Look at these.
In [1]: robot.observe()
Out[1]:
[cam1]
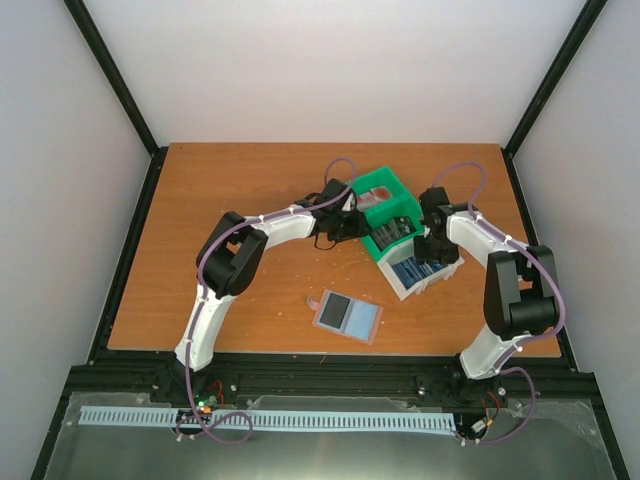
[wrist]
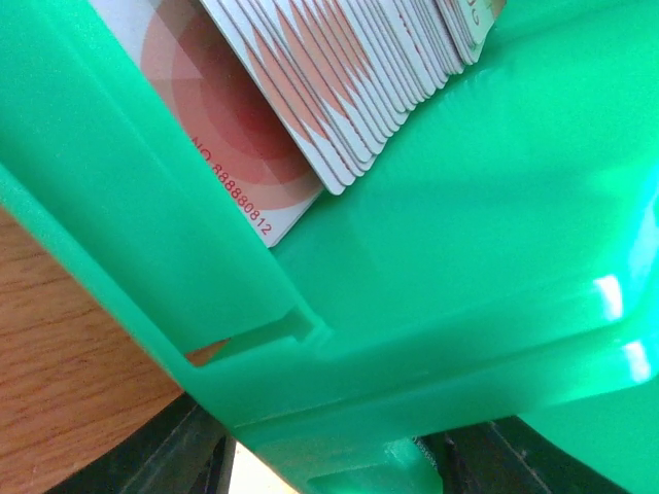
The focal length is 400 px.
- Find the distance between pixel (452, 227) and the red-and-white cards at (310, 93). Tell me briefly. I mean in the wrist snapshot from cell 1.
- They're about 2 in apart.
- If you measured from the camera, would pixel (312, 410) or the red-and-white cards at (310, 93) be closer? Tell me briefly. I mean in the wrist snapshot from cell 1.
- Pixel (312, 410) is closer.
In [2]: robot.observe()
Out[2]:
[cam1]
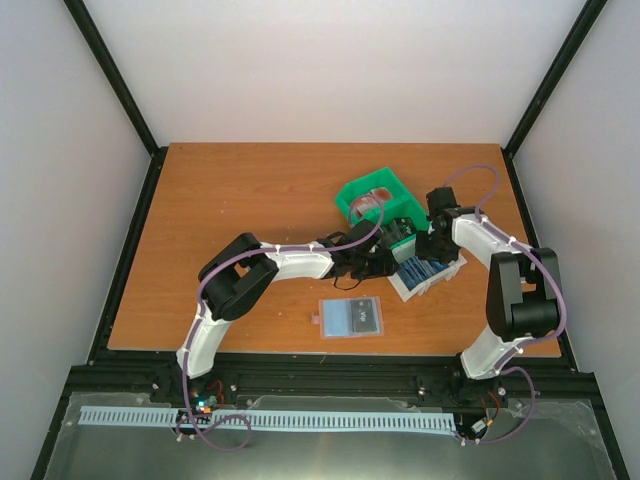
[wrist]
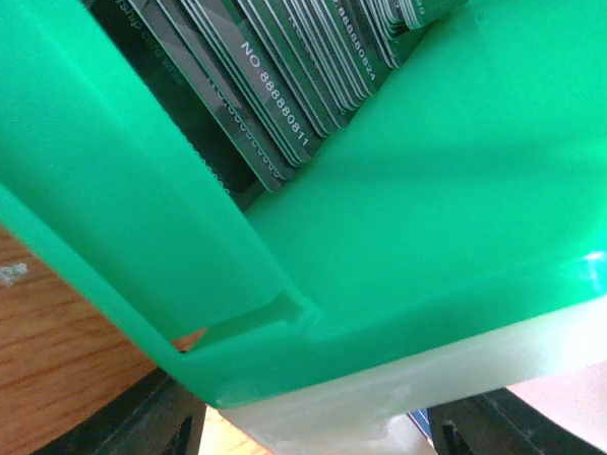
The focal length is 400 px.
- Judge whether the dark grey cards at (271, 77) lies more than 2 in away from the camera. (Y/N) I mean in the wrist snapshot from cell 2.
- Y
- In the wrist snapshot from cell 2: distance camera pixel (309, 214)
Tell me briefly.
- Depth: 3 in.
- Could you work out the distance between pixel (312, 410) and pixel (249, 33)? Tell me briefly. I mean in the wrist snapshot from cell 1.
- roughly 3 in
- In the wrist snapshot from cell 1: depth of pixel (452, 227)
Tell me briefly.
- 3 in.
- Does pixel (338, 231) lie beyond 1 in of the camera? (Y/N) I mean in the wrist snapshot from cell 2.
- Y
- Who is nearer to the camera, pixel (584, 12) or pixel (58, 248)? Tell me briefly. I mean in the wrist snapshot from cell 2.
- That would be pixel (58, 248).
